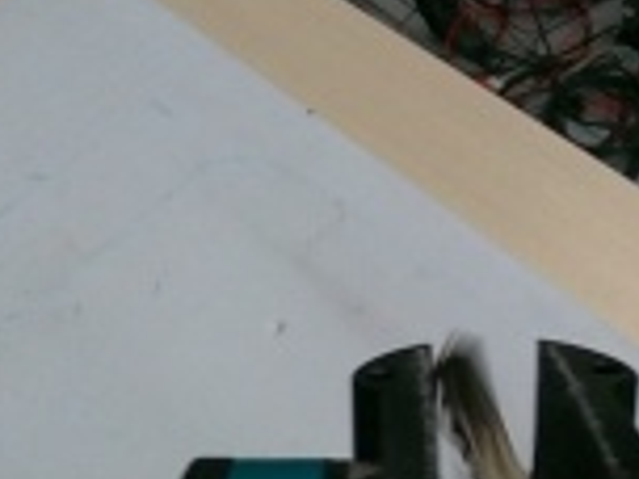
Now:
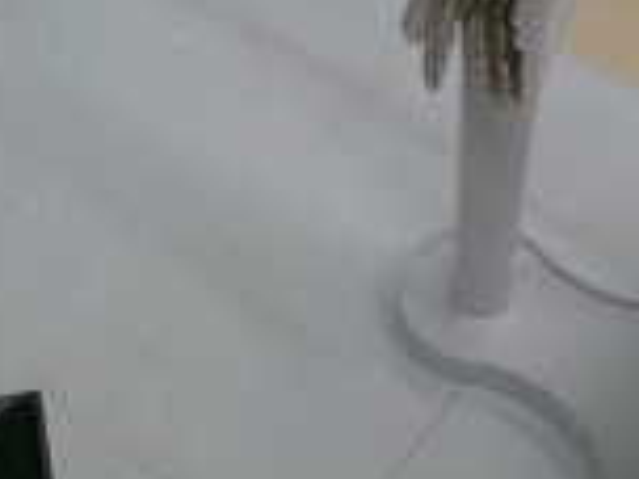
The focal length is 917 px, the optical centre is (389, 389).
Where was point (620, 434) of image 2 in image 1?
out of view
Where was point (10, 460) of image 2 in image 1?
on the gripper
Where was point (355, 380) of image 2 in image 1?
out of view
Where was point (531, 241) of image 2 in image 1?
out of view
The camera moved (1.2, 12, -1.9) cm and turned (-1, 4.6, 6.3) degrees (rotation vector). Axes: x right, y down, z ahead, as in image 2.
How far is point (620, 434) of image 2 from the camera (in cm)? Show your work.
Same point in image 1: out of view, so can't triangulate
Depth: about 29.1 cm
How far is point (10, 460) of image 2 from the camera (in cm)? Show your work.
Same point in image 1: it moves with the camera, so can't triangulate
Depth: about 8.3 cm
